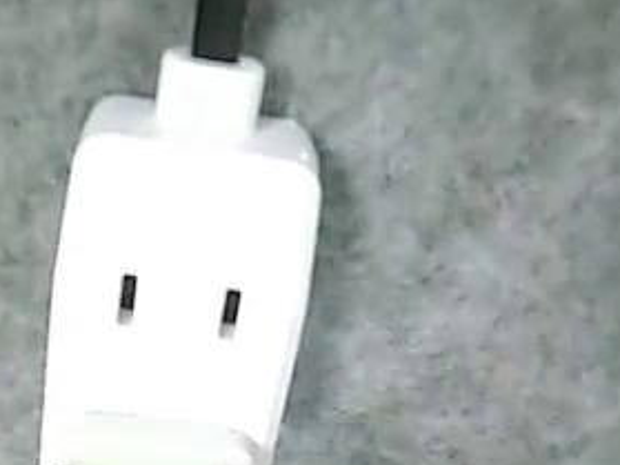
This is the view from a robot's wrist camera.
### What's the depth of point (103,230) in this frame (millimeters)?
Point (103,230) sits about 107 mm away.

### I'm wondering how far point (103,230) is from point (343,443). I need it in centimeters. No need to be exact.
About 5 cm, straight-line.

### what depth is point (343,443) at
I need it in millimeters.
Somewhere near 133 mm.

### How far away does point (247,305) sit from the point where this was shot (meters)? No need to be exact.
Roughly 0.11 m from the viewpoint.

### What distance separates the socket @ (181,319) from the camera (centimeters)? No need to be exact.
It's about 11 cm away.

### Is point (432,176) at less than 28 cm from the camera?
Yes

